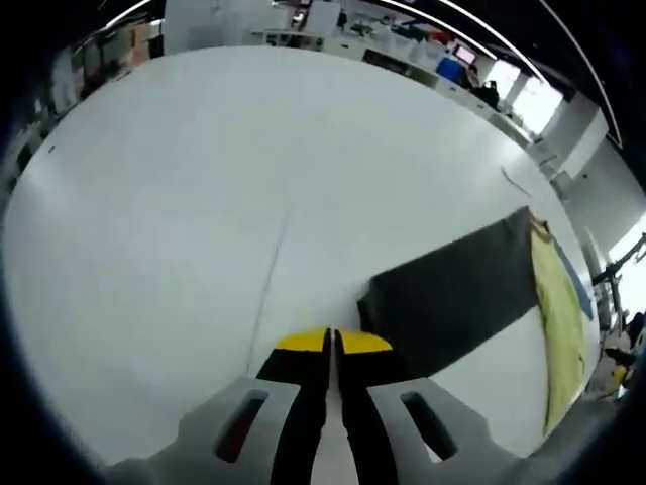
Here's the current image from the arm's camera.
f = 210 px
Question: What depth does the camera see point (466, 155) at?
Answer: Around 0.353 m.

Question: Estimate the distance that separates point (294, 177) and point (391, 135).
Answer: Around 0.187 m.

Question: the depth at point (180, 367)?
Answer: Around 0.092 m.

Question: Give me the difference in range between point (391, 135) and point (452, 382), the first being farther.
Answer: Around 0.170 m.

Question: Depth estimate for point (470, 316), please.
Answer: Around 0.155 m.

